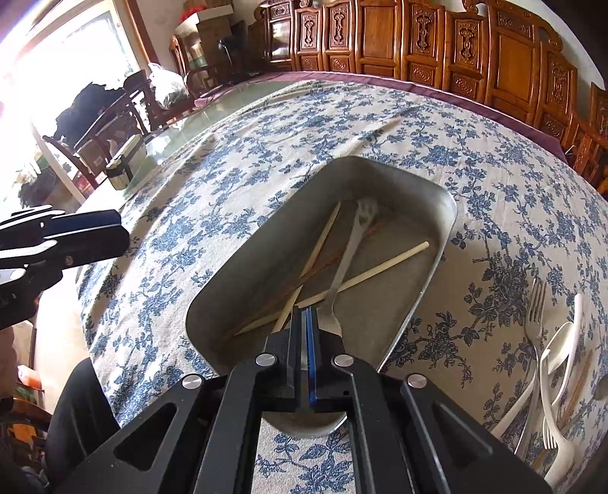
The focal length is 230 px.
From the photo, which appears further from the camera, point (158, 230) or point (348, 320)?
point (158, 230)

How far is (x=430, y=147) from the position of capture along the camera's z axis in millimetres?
289

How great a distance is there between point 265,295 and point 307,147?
240 mm

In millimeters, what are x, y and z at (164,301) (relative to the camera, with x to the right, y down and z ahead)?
(-147, 48, 216)

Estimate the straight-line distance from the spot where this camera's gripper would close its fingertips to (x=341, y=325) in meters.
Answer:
0.056

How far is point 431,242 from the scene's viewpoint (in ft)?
0.642

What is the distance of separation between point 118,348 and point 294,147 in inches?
14.37

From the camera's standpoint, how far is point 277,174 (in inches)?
11.81

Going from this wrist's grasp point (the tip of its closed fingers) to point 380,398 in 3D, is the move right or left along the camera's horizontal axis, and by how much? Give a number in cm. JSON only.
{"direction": "right", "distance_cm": 2.2}

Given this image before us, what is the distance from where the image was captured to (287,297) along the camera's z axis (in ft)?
0.640

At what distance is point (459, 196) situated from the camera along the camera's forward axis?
22.6 cm

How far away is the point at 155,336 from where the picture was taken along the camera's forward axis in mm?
194

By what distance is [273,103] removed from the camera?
1.599ft

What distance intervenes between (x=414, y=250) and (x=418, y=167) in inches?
5.59

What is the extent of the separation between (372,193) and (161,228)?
10.94 inches

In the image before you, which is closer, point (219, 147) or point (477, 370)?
point (477, 370)

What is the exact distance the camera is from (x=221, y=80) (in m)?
1.240

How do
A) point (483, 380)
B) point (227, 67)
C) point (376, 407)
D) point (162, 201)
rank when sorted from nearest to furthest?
point (376, 407), point (483, 380), point (162, 201), point (227, 67)

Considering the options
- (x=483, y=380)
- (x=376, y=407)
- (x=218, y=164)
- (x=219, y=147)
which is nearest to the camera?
(x=376, y=407)

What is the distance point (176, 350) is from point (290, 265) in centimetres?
13.6

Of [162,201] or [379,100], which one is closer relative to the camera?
[162,201]

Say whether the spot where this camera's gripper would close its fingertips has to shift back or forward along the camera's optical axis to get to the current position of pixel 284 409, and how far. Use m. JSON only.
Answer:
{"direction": "back", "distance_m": 0.063}

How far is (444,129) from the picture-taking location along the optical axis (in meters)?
0.318

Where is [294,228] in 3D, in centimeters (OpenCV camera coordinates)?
(-0.7, -2.5, 20.2)

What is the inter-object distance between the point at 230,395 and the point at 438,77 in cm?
129.6

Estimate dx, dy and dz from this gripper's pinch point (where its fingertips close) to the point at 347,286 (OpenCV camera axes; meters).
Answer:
(0.036, -0.012, 0.061)

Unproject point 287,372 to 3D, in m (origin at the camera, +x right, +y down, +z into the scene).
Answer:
(-0.005, 0.042, 0.076)
